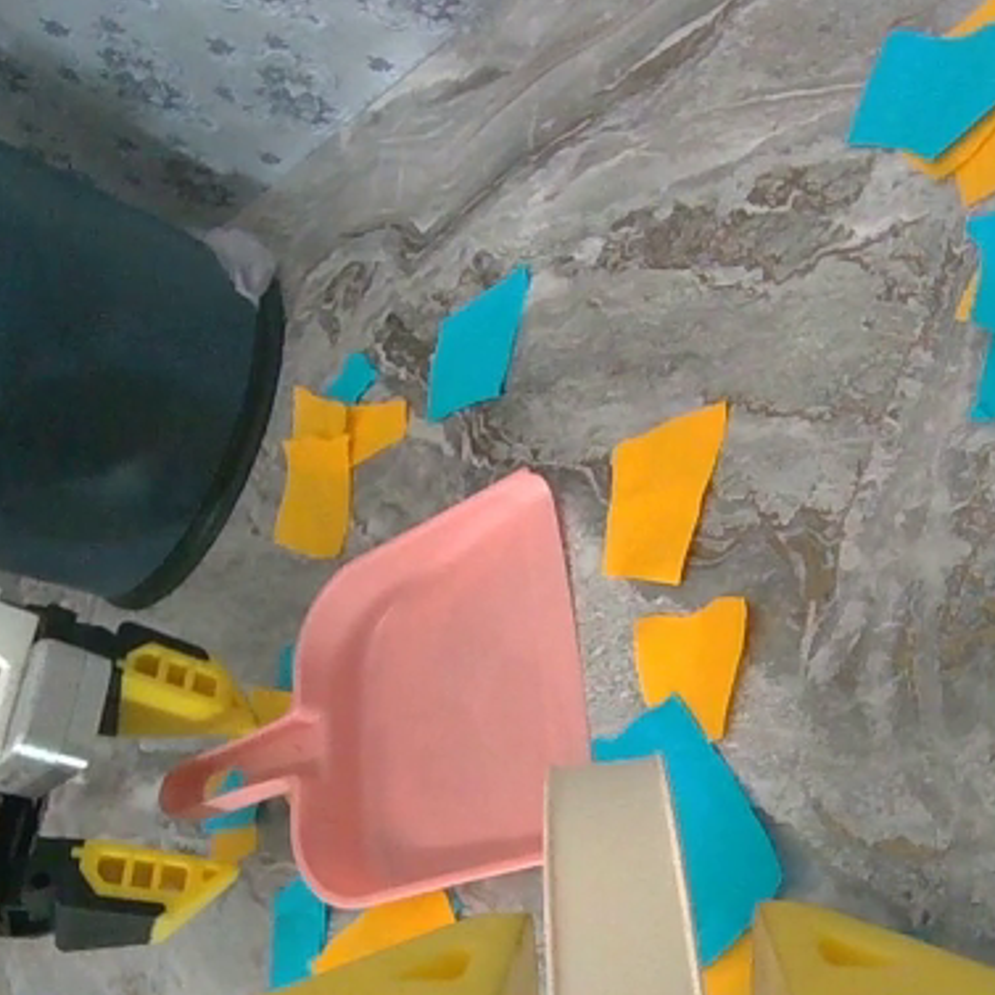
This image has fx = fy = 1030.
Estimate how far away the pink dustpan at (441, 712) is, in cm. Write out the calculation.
Real span ≈ 14.7 cm
Edge pixels: (307, 874), (564, 566)
Apparent span = √((564 - 307)² + (874 - 566)²) = 401 px
Distance from the camera = focal length · real span / apparent span = 1030 · 14.7 / 401 = 37.8 cm
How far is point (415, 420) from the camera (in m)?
0.471
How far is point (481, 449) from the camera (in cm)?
42.9
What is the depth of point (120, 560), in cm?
57.6
